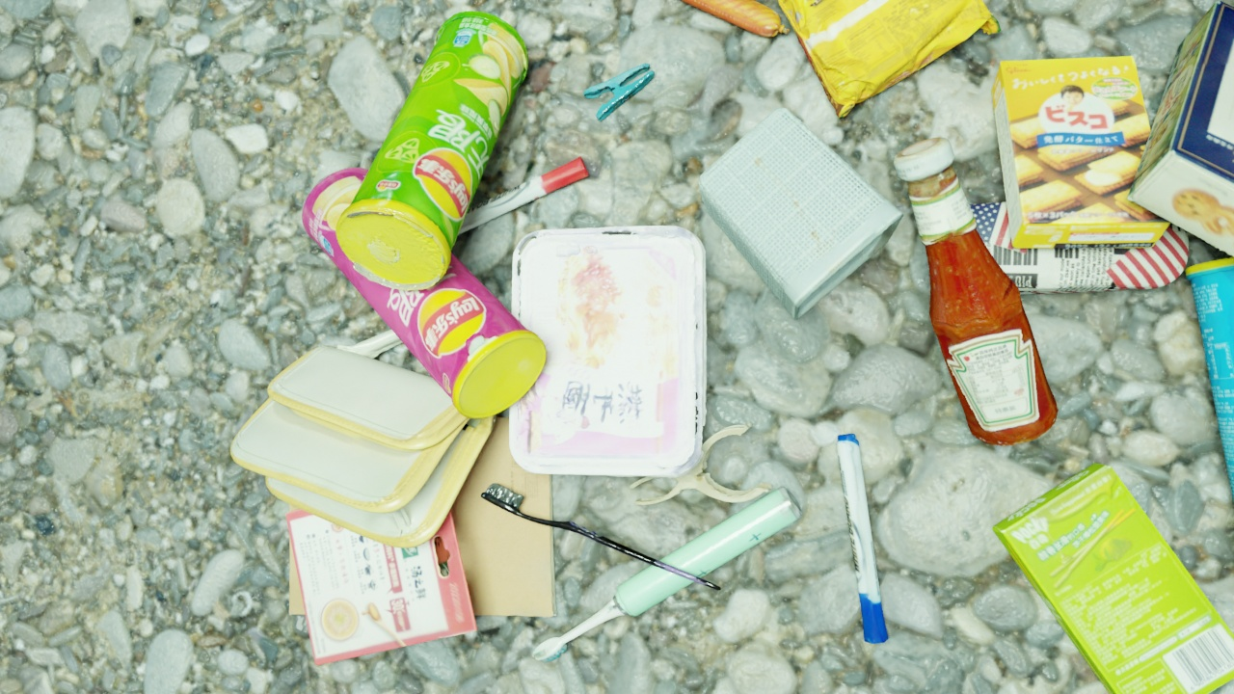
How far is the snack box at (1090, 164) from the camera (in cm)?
58.7
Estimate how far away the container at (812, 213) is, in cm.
61.0
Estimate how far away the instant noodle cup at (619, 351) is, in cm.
63.6
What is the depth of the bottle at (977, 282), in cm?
56.9
